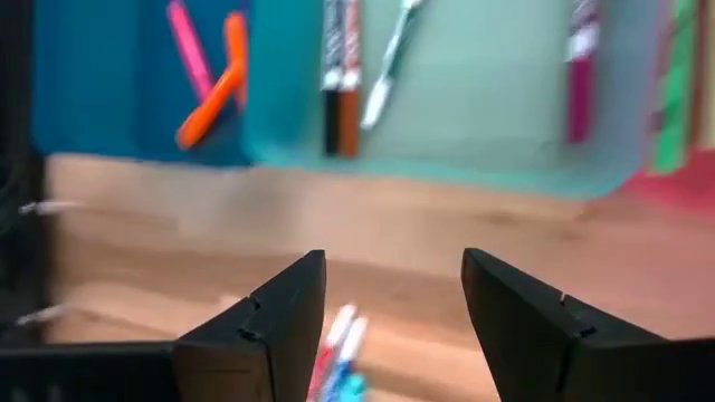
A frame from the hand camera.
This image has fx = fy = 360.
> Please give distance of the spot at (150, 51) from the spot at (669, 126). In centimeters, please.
Approx. 36.4 centimeters
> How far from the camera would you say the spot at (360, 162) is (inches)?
Approx. 9.7 inches
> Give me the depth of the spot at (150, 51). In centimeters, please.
Approx. 30.0 centimeters
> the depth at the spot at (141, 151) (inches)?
Approx. 11.9 inches
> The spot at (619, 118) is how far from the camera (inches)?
Approx. 7.6 inches
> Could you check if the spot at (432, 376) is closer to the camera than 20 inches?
Yes
